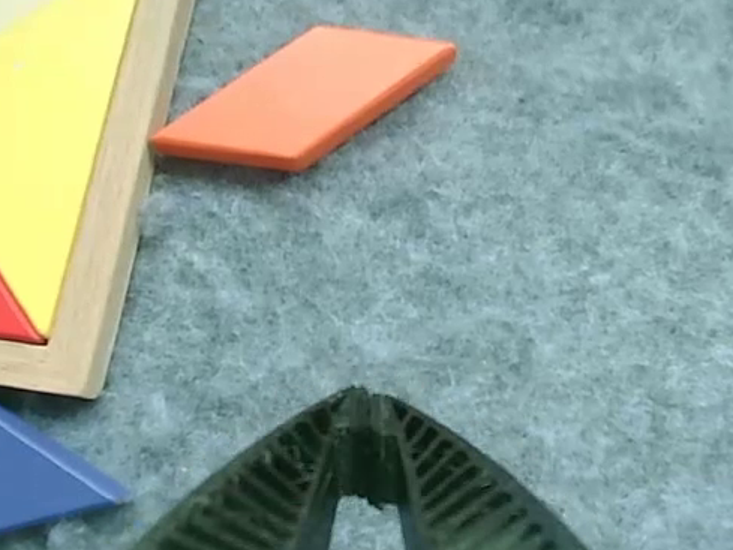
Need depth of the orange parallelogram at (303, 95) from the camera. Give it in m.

About 0.160 metres.

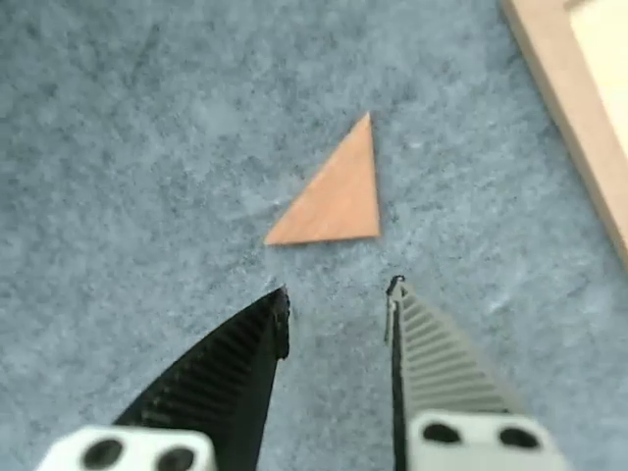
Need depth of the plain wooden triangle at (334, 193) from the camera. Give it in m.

About 0.124 metres.

